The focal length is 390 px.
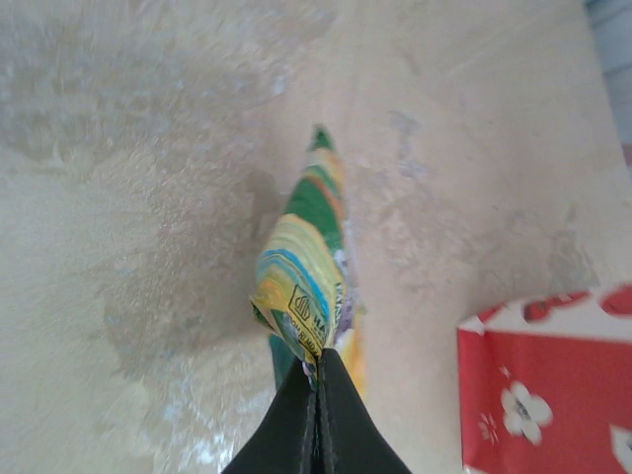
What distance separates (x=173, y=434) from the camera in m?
0.206

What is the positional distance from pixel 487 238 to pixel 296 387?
32.0 cm

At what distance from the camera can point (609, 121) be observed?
0.496 metres

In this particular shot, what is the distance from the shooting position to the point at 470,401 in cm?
30.1

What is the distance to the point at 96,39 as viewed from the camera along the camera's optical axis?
0.212m

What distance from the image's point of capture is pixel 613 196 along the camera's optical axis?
47.6 centimetres

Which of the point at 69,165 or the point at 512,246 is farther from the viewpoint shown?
the point at 512,246

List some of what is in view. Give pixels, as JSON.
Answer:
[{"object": "packet", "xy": [304, 252]}]

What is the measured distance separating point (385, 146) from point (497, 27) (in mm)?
224

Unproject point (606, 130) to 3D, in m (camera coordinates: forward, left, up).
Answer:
(0.490, -0.379, 0.133)

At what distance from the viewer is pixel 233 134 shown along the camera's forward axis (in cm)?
24.4

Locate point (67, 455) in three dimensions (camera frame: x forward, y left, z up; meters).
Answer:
(0.183, 0.117, -0.106)

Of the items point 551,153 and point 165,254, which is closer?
point 165,254

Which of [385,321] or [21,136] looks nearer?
[21,136]

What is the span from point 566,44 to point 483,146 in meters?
0.234

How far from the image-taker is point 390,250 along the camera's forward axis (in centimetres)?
29.3

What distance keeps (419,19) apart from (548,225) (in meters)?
0.245

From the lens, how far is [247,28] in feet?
0.848
